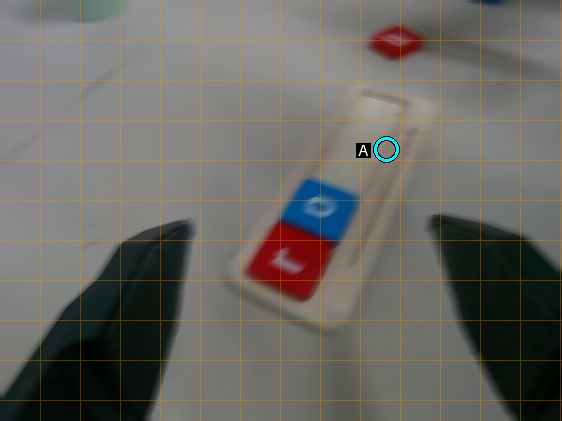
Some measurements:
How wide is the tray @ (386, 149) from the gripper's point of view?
Around 6.6 cm
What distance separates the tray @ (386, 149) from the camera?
Around 21.9 cm
